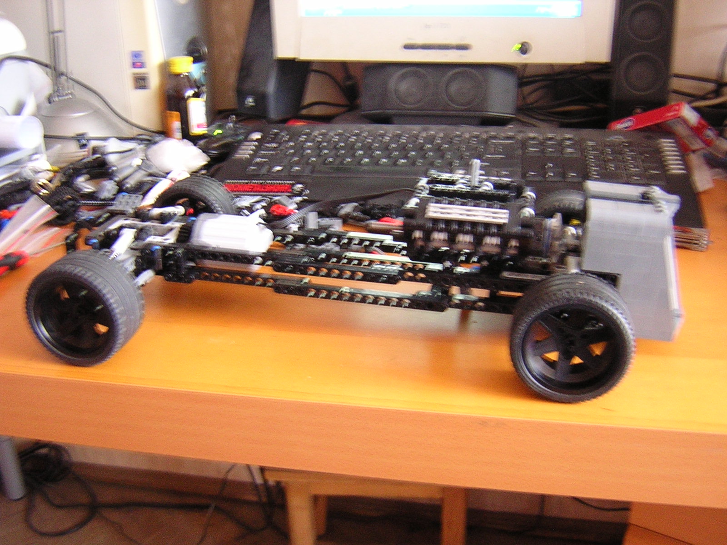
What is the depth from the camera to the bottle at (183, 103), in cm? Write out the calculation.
Opposite edges: (187, 56), (188, 139)
Actual size across the line of sight: about 11.2 cm
Apparent size = sqrt((188 - 187)^2 + (139 - 56)^2) = 83 px
Focal length: about 760 px
Depth = focal length * actual size / apparent size = 760 * 11.2 / 83 = 102.6 cm
